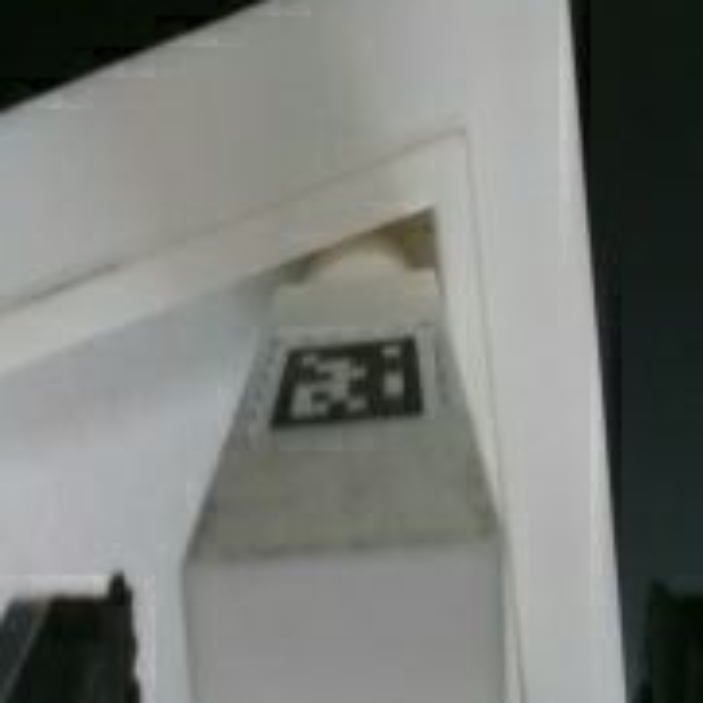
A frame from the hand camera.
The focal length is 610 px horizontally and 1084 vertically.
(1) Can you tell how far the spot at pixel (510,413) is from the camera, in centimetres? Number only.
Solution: 12.3
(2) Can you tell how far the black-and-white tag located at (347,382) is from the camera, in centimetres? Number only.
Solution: 8.5
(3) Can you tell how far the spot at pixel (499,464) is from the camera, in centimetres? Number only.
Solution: 12.5
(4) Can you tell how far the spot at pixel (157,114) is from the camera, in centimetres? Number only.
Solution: 11.6
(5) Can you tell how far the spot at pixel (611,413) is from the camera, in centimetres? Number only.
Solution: 15.1
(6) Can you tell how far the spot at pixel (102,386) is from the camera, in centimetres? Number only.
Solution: 15.2
